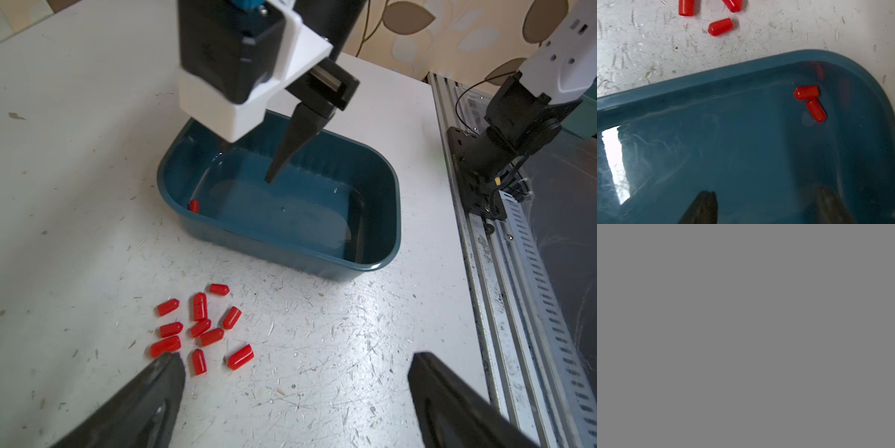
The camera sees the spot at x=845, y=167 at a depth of 18.9 centimeters.
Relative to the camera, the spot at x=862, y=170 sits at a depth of 17.3 centimeters.
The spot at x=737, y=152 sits 18.6 centimeters from the camera.
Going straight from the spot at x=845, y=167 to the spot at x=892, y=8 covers 13.2 centimeters.
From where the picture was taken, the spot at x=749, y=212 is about 19.4 centimeters away.
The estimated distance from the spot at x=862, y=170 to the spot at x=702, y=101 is 12.7 centimeters.
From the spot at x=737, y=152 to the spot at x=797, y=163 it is 4.9 centimeters.
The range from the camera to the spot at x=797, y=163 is 19.2 centimeters.
